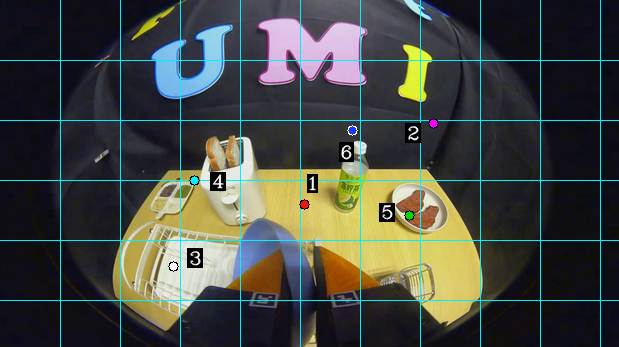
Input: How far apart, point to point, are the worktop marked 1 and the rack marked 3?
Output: 15.8 in
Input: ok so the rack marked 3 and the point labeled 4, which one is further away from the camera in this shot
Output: the point labeled 4
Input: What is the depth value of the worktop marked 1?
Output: 18.0 in
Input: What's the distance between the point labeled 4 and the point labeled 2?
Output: 40.4 in
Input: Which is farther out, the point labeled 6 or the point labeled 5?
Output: the point labeled 6
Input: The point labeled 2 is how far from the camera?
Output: 24.2 in
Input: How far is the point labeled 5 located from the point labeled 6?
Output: 14.8 in
